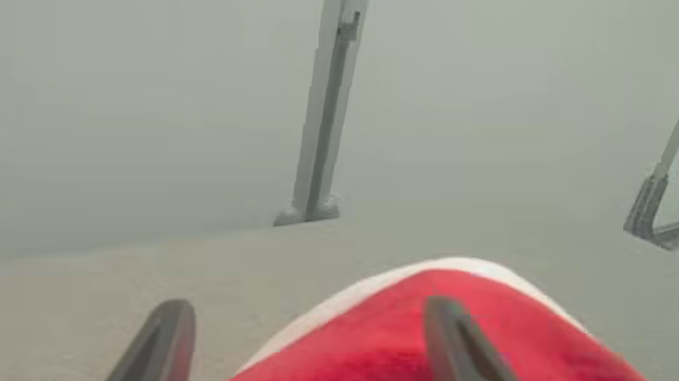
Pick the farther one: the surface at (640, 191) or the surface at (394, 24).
the surface at (640, 191)
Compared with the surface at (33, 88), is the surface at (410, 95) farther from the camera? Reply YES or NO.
YES
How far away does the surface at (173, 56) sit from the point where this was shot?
65.3 centimeters
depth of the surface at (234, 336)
30.3 centimeters
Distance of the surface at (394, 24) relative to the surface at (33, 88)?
46.6 centimeters
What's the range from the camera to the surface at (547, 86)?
106.5 centimeters
